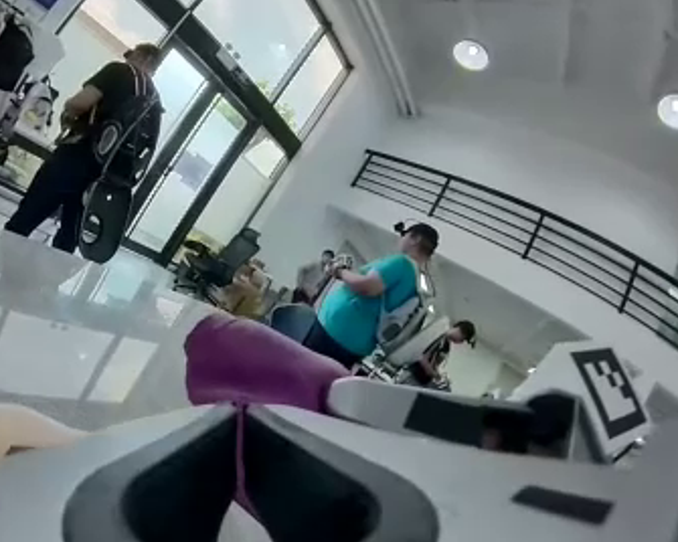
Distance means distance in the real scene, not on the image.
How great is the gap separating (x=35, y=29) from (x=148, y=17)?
1.298 metres

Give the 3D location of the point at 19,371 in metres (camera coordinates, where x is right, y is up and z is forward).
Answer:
(-0.295, -0.108, 0.182)

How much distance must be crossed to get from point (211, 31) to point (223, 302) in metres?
3.341

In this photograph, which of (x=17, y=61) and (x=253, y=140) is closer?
(x=17, y=61)

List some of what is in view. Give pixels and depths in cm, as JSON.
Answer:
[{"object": "purple cloth", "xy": [266, 363], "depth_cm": 16.8}]

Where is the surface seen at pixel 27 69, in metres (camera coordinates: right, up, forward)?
(-2.263, 1.614, 1.249)

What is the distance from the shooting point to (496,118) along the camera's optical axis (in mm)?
5085

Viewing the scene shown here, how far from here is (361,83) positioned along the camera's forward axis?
479.0 cm

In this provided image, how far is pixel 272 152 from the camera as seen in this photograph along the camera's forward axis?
4.287 meters

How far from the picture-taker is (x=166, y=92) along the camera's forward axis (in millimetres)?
2701

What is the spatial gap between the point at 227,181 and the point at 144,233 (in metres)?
1.354

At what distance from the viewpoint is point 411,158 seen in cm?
535.0

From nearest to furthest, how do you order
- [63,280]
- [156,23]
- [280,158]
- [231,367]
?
[231,367], [63,280], [156,23], [280,158]

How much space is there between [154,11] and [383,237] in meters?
4.634

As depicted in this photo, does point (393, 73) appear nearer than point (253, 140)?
No

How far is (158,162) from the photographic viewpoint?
2975mm

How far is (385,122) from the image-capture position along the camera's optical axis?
574.9cm

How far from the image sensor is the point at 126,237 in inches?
118.68
